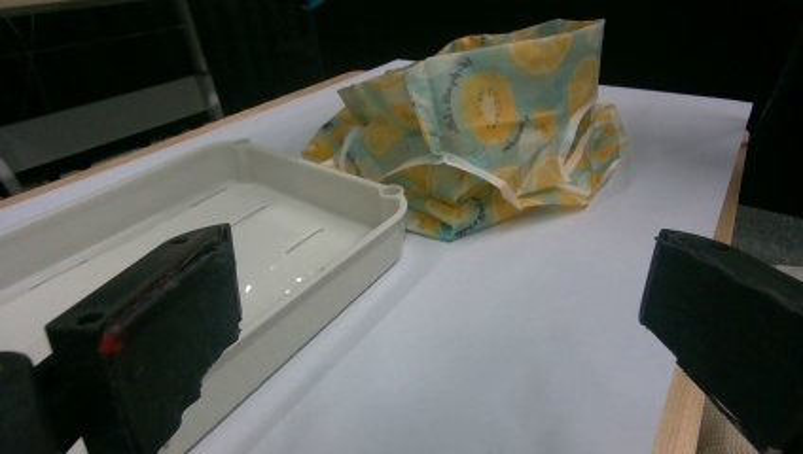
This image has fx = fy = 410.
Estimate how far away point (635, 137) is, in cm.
42.3
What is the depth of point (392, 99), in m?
0.274
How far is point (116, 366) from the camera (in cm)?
5.4
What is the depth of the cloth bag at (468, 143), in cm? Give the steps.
Physical span ≈ 12.2 cm
Opposite edges: (443, 50), (490, 226)
Apparent span = sqrt((490 - 443)^2 + (226 - 50)^2) = 182 px
Depth = focal length * physical span / apparent span = 410 * 12.2 / 182 = 27.5 cm
